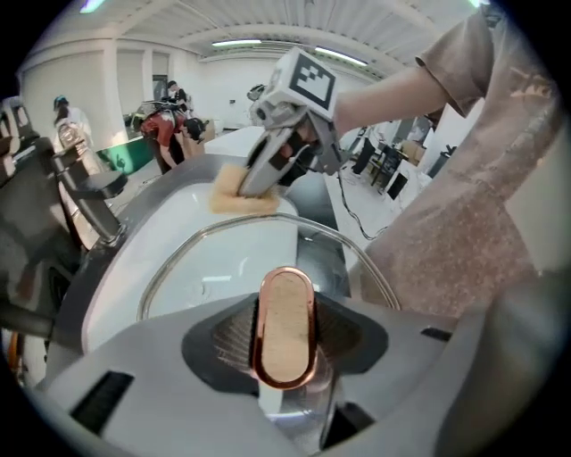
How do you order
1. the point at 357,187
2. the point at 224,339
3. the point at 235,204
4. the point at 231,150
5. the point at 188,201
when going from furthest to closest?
the point at 357,187 → the point at 231,150 → the point at 188,201 → the point at 235,204 → the point at 224,339

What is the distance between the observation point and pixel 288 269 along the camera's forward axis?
0.350 ft

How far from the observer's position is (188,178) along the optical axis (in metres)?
0.301

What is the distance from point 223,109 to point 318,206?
16.061 feet

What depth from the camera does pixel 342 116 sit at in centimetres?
15.3

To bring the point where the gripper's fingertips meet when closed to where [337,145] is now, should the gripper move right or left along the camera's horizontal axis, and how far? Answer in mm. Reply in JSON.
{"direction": "right", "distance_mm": 62}

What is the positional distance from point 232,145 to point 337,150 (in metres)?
1.326

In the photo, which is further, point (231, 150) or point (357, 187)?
point (357, 187)

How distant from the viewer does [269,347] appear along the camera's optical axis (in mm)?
66

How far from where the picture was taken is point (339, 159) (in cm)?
17.9

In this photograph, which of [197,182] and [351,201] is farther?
[351,201]

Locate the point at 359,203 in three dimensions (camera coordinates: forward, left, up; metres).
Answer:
(1.972, -1.190, 0.375)

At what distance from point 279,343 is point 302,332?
0.054 ft

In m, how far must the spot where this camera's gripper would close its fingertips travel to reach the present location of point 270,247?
0.105

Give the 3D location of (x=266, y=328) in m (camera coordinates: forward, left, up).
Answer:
(0.075, 0.012, -0.066)

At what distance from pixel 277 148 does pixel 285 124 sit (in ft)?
0.096

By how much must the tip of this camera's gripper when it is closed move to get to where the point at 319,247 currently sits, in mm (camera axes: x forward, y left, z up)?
(111, -50, 19)

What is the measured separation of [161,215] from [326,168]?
0.325 m

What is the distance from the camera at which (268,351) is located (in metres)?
0.065

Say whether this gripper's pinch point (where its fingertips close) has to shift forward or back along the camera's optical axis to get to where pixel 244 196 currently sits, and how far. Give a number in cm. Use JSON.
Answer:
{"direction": "forward", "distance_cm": 4.5}

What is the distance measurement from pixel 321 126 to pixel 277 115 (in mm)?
53

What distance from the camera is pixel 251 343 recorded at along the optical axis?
0.245 ft

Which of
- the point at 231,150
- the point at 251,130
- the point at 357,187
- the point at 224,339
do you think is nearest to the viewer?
the point at 224,339

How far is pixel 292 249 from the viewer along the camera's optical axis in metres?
0.209

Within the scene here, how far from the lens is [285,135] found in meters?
0.125

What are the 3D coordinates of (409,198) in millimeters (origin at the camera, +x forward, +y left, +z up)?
(1753, -2084, 483)

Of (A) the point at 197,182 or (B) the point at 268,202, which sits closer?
(B) the point at 268,202
